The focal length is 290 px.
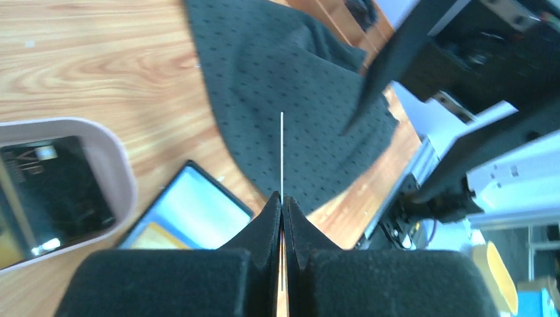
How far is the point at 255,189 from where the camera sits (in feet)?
1.23

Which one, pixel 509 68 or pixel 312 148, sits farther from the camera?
pixel 312 148

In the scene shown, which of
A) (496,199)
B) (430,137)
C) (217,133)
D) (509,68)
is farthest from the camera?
(430,137)

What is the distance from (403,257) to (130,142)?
310 mm

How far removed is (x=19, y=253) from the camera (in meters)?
0.20

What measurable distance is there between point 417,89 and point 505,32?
0.231 feet

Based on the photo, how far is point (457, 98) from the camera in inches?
9.12

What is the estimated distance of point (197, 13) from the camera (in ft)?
1.23

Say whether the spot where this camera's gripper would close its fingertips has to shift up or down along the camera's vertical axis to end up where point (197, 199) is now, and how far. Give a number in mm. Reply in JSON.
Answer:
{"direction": "down", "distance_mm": 22}

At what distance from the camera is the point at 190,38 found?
1.229 ft

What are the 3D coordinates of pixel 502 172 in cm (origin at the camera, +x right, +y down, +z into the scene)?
(34.9, 1.8, 45.3)

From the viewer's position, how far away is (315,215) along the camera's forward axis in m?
0.43

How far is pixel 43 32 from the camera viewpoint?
0.27m

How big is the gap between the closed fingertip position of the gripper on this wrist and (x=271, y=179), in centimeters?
23.4

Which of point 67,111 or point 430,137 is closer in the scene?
point 67,111

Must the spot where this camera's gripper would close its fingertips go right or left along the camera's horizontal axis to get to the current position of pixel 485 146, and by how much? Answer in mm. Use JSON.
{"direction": "right", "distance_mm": 136}

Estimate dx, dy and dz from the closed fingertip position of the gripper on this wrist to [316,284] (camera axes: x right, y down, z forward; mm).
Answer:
(4, -4, -116)

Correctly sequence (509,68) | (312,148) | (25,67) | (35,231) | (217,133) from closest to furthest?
(509,68), (35,231), (25,67), (217,133), (312,148)

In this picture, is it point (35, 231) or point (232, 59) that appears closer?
point (35, 231)

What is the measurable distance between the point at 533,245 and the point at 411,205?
15.910 ft

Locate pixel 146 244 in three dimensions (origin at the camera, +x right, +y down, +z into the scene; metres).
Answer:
(-0.128, 0.076, 0.262)

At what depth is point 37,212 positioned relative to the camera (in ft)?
0.70

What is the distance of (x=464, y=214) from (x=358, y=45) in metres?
0.38

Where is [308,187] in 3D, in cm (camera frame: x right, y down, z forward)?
(3.5, 3.9, 42.4)

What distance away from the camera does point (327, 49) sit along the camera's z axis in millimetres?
534

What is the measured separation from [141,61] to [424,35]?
11.47 inches

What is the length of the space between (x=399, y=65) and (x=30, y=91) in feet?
1.00
